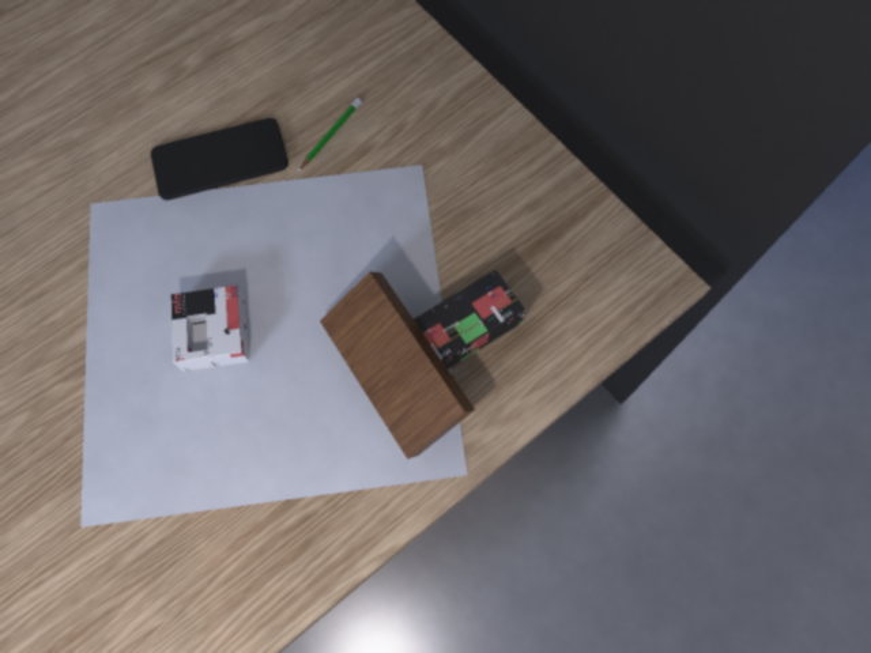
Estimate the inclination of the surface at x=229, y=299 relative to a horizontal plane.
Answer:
0°
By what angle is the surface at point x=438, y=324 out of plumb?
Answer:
90°
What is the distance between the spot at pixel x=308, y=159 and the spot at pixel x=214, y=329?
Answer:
238 mm
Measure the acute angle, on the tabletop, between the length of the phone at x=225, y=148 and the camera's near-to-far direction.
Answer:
74°
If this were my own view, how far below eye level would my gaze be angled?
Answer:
70°
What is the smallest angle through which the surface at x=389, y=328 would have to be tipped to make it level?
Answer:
34°
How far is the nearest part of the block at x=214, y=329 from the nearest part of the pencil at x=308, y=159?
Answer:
164 mm
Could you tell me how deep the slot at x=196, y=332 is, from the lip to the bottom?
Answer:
20 mm
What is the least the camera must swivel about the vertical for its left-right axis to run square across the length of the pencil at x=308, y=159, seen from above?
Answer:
35°
